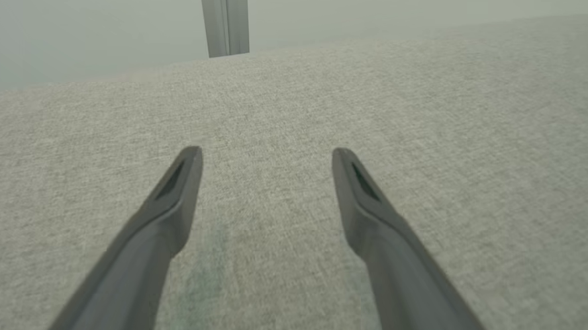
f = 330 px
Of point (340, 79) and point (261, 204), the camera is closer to point (261, 204).
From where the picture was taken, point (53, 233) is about 11 centimetres away.
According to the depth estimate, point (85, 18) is 44 centimetres from the camera.
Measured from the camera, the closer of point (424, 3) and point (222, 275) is point (222, 275).
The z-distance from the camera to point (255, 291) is 10 centimetres.
